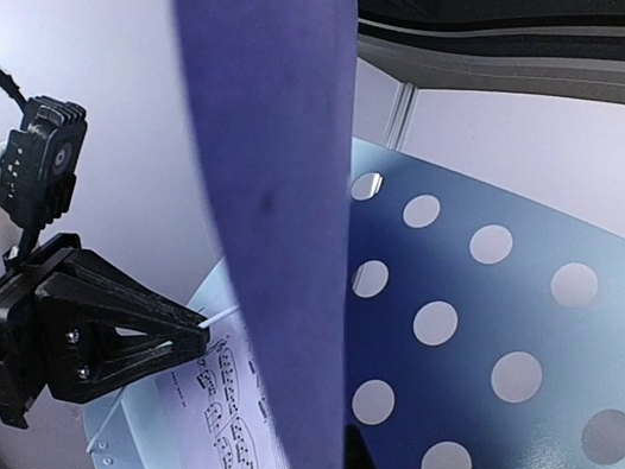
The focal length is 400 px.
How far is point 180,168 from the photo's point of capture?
625 millimetres

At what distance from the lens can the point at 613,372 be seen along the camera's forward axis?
0.11 m

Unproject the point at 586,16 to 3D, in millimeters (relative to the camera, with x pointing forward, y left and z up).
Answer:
(1713, -1578, 1264)

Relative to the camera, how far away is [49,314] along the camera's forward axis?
0.15m

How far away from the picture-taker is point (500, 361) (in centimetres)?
14.2

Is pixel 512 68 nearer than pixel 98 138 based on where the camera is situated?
No

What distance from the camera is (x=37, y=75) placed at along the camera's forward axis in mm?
467

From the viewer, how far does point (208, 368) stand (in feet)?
0.73

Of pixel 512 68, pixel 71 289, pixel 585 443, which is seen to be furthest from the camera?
pixel 512 68

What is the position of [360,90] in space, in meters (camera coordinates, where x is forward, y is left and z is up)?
(0.759, -0.094, 0.284)

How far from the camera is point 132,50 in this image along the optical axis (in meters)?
0.53

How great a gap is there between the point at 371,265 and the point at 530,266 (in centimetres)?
7.9

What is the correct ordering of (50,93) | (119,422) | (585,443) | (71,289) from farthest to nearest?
(50,93) > (119,422) > (71,289) > (585,443)

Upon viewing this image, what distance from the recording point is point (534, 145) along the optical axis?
0.56 metres

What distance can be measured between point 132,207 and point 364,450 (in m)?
0.61

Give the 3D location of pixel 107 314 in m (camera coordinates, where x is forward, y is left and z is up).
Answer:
(0.159, 0.090, -0.035)

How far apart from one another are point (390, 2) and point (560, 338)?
11.086ft

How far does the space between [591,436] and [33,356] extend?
226 mm

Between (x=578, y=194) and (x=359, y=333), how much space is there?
0.47 metres

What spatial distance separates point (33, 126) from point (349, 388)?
0.576 ft

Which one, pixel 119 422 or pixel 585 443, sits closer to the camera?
pixel 585 443

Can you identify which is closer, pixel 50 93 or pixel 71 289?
pixel 71 289

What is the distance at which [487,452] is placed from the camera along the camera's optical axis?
12.6 centimetres
